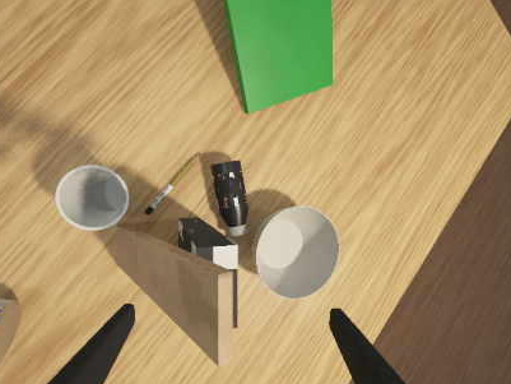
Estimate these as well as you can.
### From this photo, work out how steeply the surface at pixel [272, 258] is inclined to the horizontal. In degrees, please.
1

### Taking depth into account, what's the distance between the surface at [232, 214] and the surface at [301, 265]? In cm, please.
16.0

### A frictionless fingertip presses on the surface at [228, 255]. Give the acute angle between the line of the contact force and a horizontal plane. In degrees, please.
90

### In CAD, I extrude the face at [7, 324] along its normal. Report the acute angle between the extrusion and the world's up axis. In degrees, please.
90

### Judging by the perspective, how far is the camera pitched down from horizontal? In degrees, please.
69

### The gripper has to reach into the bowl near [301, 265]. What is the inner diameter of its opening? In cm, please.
13.3

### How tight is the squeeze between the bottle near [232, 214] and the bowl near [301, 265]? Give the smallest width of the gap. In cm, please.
1.2

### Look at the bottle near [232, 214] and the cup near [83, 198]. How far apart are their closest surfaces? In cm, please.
11.4

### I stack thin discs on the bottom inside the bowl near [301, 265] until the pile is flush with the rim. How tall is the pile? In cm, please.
6.2

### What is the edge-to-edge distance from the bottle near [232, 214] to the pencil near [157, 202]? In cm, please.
2.3

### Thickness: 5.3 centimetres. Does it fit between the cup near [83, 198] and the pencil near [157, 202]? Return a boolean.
false

